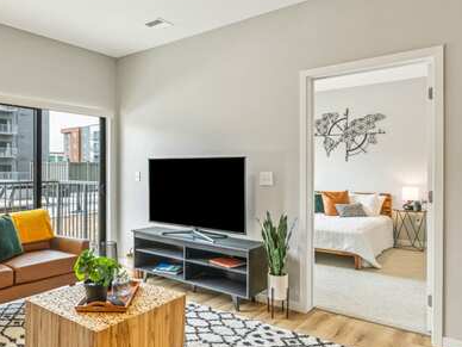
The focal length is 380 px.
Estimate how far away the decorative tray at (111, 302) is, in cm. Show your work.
Edge pixels: (75, 310), (140, 287)
Physical size ≈ 39.2 cm
Size in pixels = √((140 − 75)² + (310 − 287)²) = 69 px
Depth = focal length × physical size / size in pixels = 380 × 39.2 / 69 = 215.9 cm
